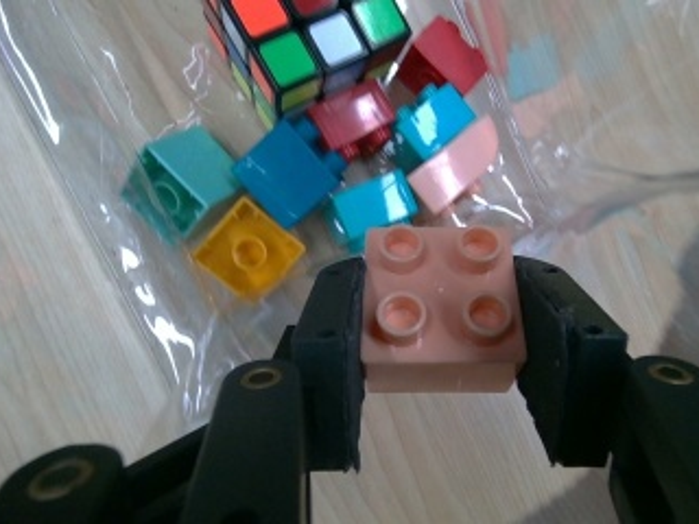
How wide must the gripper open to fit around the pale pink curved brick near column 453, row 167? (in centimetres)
1.9 centimetres
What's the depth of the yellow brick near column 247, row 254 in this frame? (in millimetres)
190 millimetres
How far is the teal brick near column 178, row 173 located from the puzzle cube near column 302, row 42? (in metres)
0.065 metres
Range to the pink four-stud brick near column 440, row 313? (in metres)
0.093 metres
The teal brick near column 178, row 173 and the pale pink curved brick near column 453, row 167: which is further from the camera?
the pale pink curved brick
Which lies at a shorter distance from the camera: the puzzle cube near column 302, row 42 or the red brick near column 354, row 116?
the puzzle cube
